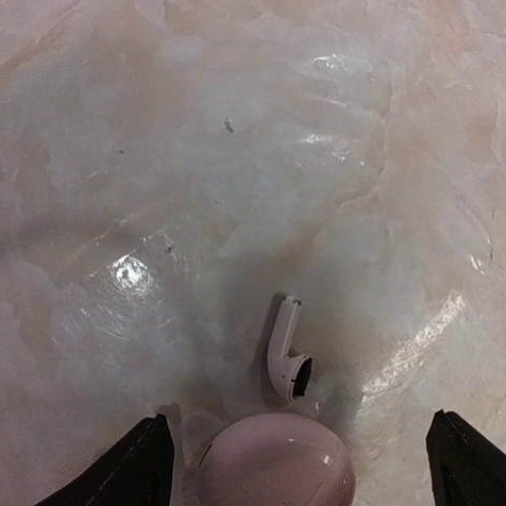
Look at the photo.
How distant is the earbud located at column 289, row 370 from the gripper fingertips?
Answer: 2.1 cm
